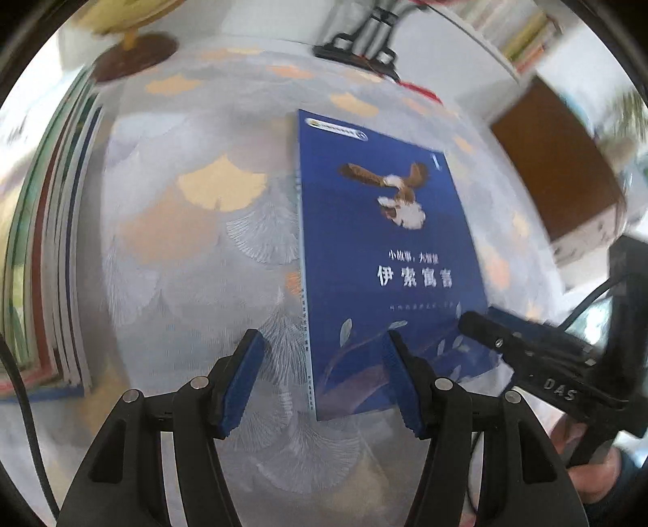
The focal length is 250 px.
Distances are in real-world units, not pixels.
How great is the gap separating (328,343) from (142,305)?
10.1cm

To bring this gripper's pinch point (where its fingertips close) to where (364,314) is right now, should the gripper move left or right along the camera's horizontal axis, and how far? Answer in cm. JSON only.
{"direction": "right", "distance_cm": 2.5}

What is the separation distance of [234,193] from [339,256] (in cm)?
7.5

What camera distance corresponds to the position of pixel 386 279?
156 millimetres

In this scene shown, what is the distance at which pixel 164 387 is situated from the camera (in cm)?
9.3

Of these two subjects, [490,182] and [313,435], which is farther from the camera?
[490,182]

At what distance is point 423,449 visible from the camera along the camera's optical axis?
0.124m

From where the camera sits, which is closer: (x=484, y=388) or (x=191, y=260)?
(x=191, y=260)

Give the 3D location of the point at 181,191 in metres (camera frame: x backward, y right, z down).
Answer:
(-0.128, -0.085, -0.048)

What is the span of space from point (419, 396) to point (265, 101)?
238 mm

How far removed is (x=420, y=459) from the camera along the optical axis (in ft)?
0.399

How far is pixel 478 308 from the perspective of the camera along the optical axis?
0.181 meters

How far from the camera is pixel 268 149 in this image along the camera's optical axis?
16.1 cm

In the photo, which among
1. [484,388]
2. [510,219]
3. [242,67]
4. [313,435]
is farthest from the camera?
[510,219]

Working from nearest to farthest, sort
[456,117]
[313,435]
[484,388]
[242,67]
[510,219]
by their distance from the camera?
1. [313,435]
2. [484,388]
3. [242,67]
4. [510,219]
5. [456,117]

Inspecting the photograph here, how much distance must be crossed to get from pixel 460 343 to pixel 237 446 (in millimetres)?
164

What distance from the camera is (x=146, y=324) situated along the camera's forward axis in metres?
0.099

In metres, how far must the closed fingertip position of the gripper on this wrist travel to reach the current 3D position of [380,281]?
0.052

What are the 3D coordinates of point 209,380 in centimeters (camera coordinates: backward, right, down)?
(-7.5, -3.9, 3.8)

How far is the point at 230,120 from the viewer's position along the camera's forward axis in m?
0.161

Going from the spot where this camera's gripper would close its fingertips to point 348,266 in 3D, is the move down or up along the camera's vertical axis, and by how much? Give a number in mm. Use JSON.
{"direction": "up", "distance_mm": 37}

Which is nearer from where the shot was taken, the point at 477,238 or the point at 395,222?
the point at 395,222

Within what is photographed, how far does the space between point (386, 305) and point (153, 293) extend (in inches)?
5.24

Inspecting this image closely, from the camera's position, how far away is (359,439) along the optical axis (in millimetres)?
116

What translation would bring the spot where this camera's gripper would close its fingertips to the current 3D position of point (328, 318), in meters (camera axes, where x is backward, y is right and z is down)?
(-0.004, 0.004, -0.009)

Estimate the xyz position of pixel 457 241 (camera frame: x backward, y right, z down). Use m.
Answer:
(-0.198, 0.121, -0.026)

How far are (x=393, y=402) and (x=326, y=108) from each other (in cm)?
25.1
